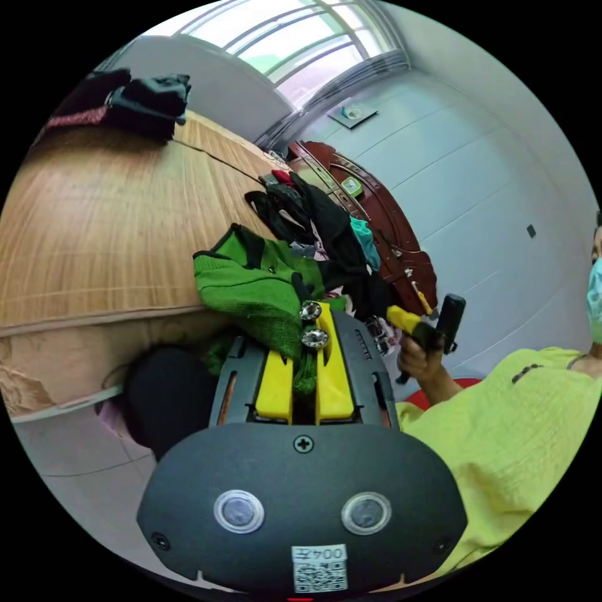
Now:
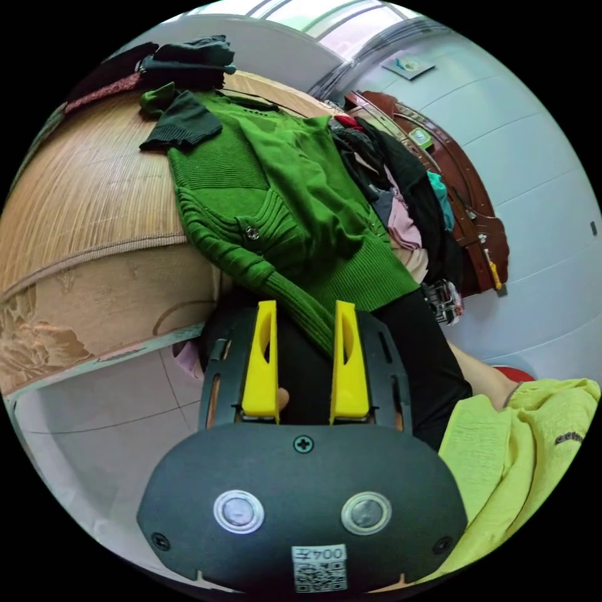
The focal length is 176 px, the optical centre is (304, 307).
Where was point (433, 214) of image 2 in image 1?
[355, 261]
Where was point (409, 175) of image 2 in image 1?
[332, 227]
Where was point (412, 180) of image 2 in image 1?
[336, 232]
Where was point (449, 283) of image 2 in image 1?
[380, 318]
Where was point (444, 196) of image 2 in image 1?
[370, 240]
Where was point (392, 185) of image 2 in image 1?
[316, 239]
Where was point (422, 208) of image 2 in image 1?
[344, 258]
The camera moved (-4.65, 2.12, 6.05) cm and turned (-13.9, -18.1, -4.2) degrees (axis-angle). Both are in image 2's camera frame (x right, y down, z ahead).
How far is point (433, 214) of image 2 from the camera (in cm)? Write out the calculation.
Match in image 1: (355, 261)
Lens distortion: too large to triangulate
Estimated depth ≈ 56.3 cm
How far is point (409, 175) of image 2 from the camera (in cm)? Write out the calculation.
Match in image 1: (332, 227)
Lens distortion: too large to triangulate
Estimated depth ≈ 52.9 cm
